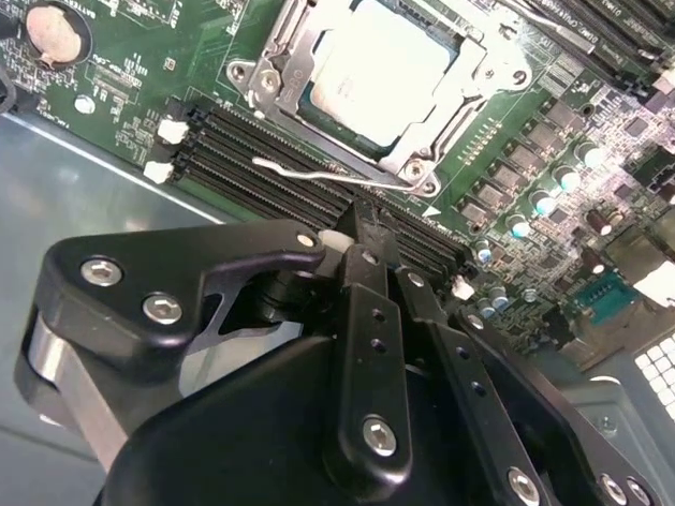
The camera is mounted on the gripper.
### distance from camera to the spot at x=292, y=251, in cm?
10.3 cm from the camera.

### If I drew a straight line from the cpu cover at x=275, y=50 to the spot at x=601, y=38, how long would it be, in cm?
Straight line: 11.8 cm.

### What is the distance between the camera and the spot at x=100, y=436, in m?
Around 0.065 m.

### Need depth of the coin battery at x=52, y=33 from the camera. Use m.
That's 0.159 m.

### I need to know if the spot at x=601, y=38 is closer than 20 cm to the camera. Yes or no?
Yes.

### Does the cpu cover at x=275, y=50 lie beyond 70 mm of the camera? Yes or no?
Yes.

